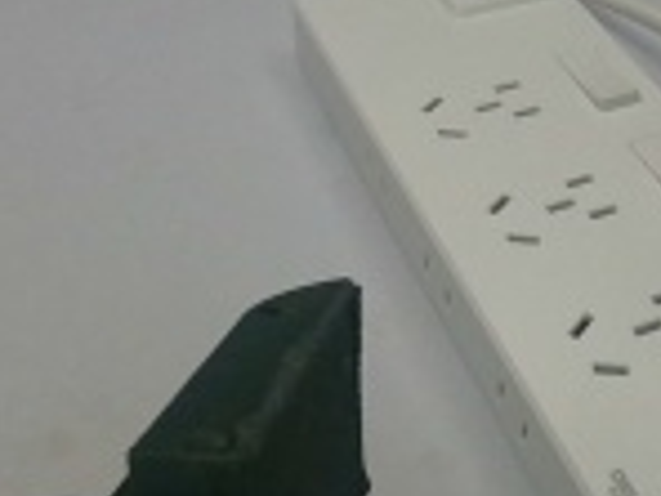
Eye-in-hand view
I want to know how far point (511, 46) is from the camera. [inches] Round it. 12
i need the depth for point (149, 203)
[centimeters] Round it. 30
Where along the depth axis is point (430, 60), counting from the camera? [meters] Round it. 0.29
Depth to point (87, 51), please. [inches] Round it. 14
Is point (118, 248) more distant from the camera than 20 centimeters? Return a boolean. True
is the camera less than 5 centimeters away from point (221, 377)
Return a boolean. False
